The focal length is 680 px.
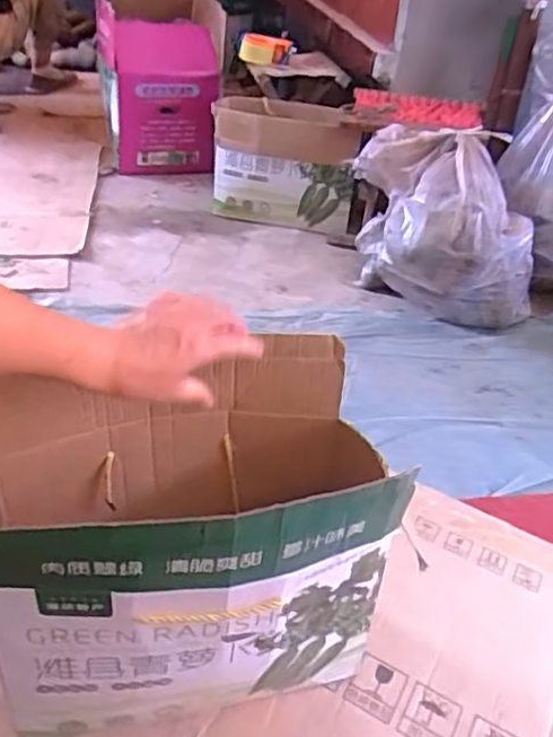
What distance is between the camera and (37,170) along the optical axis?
6.429 ft

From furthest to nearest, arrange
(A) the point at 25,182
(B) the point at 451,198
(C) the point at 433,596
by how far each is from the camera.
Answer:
(A) the point at 25,182 > (B) the point at 451,198 > (C) the point at 433,596

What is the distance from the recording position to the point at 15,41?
86.70 inches

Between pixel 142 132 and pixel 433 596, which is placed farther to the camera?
pixel 142 132

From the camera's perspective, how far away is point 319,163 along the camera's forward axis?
1660mm

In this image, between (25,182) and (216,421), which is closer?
(216,421)

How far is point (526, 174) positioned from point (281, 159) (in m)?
0.578

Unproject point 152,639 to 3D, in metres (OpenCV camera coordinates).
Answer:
(-0.102, 0.223, 0.567)

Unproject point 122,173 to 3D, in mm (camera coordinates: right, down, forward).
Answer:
(-464, -588, 2036)

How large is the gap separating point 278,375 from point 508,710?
1.477 feet

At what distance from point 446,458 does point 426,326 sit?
0.410m

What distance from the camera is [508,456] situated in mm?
1108

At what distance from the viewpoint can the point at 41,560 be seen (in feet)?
1.583

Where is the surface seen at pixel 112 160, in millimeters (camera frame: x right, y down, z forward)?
(-512, -647, 2104)

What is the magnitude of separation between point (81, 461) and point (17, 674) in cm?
19.1

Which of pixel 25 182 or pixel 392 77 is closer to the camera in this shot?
pixel 392 77

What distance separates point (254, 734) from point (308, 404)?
34.4 cm

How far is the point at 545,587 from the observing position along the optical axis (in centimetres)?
89.4

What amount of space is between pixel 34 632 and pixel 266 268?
117.2 cm

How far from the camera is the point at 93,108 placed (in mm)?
2500

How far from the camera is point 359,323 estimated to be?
1.396 m

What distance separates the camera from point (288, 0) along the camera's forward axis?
2.511m

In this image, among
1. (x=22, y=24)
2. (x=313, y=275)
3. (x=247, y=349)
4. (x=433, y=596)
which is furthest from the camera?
(x=22, y=24)
